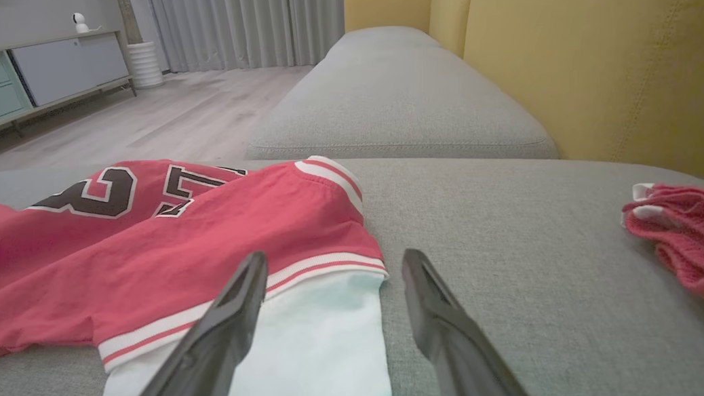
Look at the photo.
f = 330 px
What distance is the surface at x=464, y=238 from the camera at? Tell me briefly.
The surface at x=464, y=238 is at a depth of 24.5cm.
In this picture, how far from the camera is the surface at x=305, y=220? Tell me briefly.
The camera is separated from the surface at x=305, y=220 by 21.0cm.
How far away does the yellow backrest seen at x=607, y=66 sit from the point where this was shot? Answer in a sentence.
The distance between the lens and the yellow backrest seen at x=607, y=66 is 50.2cm.
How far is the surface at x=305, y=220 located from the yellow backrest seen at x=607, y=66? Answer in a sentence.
The direct distance between the surface at x=305, y=220 and the yellow backrest seen at x=607, y=66 works out to 52.3cm.
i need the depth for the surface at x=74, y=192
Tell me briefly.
The surface at x=74, y=192 lies at roughly 22.1cm from the camera.
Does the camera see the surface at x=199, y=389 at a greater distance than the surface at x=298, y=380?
no
